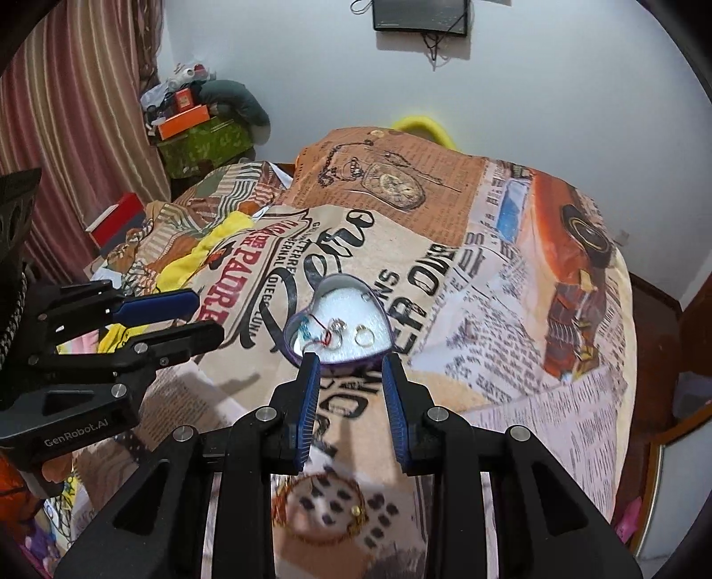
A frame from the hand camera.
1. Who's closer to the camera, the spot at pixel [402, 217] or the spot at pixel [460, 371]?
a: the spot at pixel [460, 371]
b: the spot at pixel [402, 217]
a: the spot at pixel [460, 371]
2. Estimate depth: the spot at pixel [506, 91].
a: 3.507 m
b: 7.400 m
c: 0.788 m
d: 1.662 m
c: 0.788 m
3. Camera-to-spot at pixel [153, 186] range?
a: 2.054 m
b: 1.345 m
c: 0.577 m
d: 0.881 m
b: 1.345 m
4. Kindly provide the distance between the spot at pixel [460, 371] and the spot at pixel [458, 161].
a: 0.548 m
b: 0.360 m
a: 0.548 m
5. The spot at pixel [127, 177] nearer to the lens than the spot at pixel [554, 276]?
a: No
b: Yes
a: No
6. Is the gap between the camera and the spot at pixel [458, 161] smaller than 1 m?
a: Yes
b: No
a: Yes
